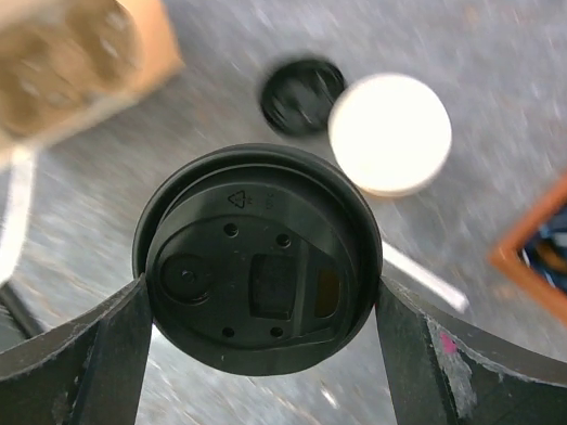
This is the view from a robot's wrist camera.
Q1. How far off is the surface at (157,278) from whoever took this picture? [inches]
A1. Around 5.7 in.

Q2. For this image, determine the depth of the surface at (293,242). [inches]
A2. Around 5.4 in.

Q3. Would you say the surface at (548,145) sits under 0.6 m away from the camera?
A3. Yes.

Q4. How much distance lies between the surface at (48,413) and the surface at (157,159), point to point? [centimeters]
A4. Around 43.3 cm.

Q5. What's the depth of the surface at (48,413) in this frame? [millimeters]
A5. Around 74 mm.

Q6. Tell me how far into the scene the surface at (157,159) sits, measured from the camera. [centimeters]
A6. Around 48.4 cm.

